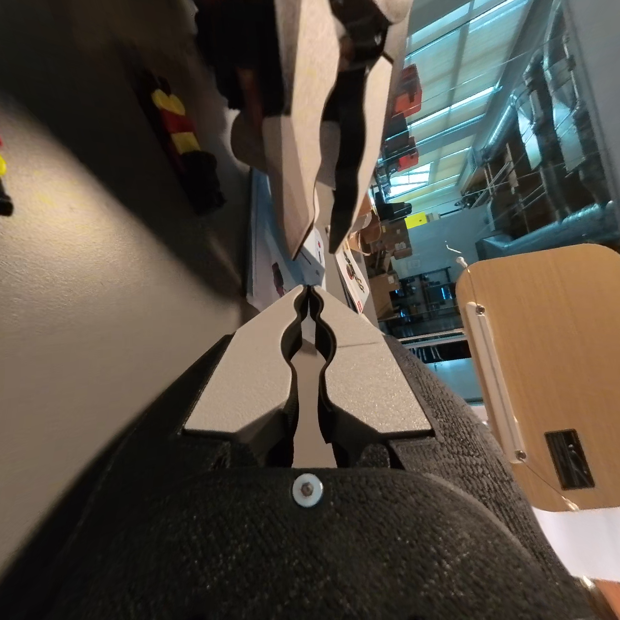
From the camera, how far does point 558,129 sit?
2871mm

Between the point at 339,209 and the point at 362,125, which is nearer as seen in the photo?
the point at 362,125

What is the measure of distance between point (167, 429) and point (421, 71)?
525.7 cm

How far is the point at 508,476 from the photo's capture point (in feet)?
0.182

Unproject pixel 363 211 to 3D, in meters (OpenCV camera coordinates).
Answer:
(0.085, -0.158, 0.415)

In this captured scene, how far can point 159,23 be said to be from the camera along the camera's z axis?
12.9cm

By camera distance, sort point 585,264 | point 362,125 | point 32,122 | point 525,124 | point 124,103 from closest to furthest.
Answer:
point 32,122, point 124,103, point 362,125, point 585,264, point 525,124

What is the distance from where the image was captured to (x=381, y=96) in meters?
0.139

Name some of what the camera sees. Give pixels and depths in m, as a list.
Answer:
- wooden panel [543,369]: 0.360 m
- booklet [261,241]: 0.170 m

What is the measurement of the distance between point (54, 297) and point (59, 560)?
5.8 centimetres

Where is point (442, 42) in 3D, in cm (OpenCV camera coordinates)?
(170.6, -343.6, 334.0)

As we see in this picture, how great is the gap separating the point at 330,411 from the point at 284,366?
0.021 m

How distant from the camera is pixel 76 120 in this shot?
0.274 feet

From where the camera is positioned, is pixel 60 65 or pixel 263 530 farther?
pixel 60 65

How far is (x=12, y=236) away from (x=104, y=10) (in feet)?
0.347

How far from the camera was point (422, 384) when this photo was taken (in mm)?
77

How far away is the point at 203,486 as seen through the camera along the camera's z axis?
0.166ft

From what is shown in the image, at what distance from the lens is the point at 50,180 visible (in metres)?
0.073
